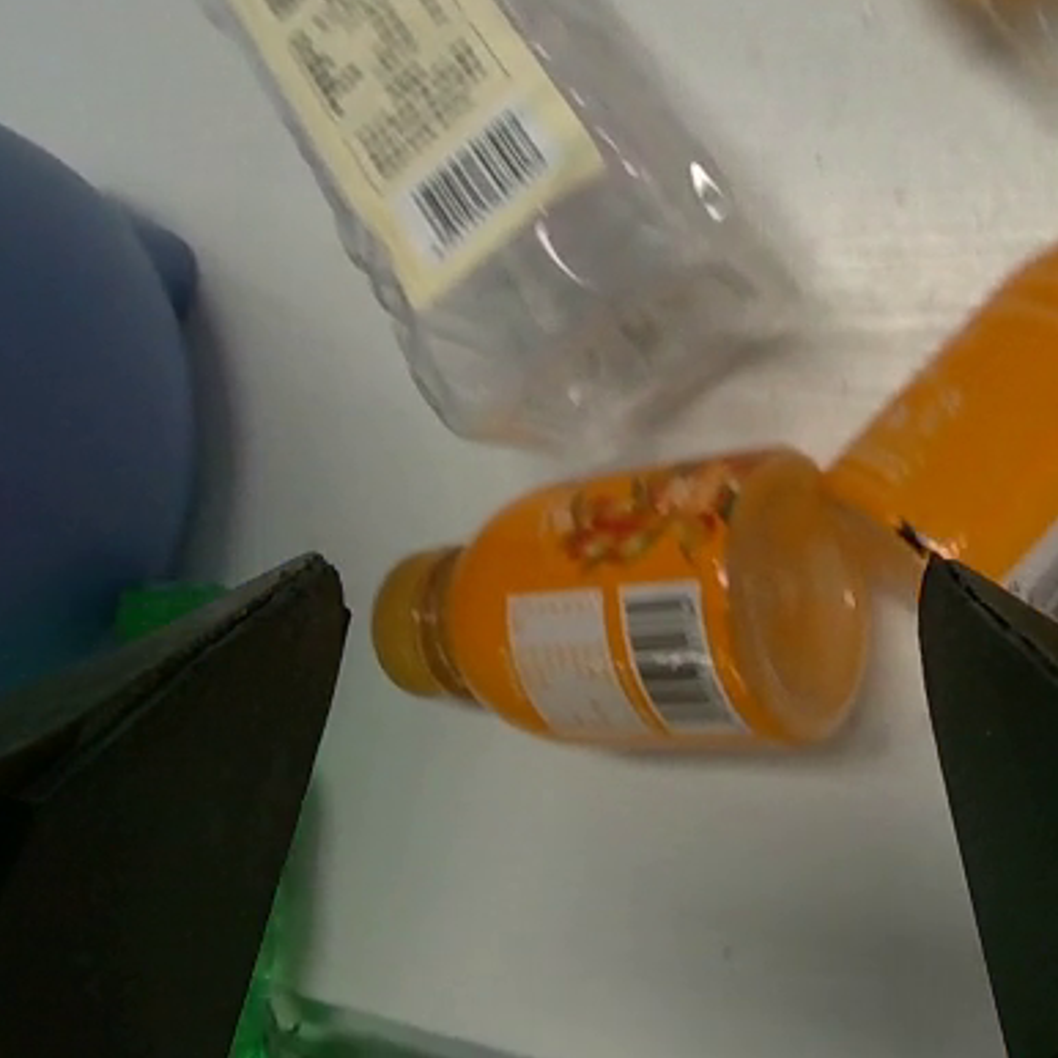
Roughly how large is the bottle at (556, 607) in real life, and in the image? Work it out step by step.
Real span ≈ 12.3 cm
Endpoints: (372, 616), (863, 593)
Span in pixels = √((863 - 372)² + (616 - 593)²) = 492 px
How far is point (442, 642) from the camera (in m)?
0.26
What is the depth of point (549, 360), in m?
0.23
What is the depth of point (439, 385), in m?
0.23
